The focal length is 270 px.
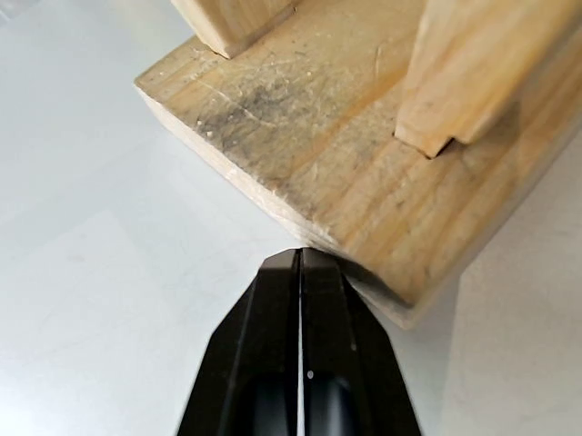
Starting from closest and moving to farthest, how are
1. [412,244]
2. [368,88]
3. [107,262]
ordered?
[412,244]
[368,88]
[107,262]

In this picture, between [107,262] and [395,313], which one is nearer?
[395,313]

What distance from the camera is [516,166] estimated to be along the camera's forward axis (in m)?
0.079

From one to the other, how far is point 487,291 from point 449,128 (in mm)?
62

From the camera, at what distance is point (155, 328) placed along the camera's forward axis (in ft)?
0.363

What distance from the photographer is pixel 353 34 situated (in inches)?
4.47

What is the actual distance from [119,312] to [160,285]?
20mm

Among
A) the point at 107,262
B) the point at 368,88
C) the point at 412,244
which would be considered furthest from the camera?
the point at 107,262

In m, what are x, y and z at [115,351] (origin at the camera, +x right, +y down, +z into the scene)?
(-0.072, 0.045, 0.109)

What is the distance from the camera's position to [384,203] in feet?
0.257

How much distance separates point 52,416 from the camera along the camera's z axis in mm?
102

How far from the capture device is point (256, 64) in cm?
11.5

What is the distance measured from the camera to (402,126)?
81mm

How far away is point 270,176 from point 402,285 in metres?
0.052

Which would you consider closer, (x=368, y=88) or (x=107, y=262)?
(x=368, y=88)

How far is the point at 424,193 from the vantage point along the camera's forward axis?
7.8cm

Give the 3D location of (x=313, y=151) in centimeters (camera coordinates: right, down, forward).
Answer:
(0.5, -2.9, 9.1)

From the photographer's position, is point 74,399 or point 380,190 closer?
point 380,190

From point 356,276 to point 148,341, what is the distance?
0.085 meters

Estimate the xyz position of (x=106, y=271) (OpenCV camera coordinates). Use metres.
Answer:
(-0.087, 0.015, 0.126)

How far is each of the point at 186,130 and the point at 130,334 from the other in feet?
0.283

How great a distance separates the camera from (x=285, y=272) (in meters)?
0.074

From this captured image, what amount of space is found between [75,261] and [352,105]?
14.2cm
